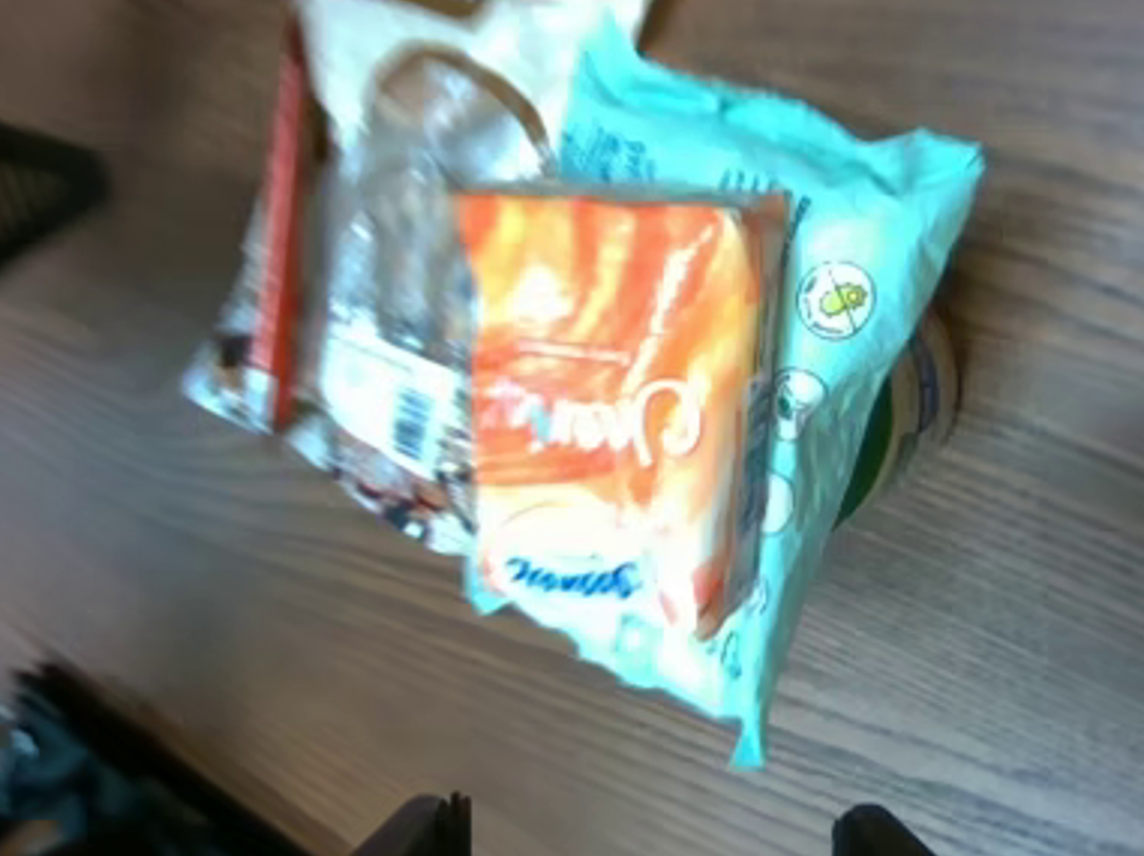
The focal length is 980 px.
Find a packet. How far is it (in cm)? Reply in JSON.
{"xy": [626, 280], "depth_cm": 15.0}
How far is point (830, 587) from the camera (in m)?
0.290
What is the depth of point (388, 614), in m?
0.394
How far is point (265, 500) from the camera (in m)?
0.420
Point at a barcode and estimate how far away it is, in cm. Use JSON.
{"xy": [412, 403], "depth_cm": 32.4}
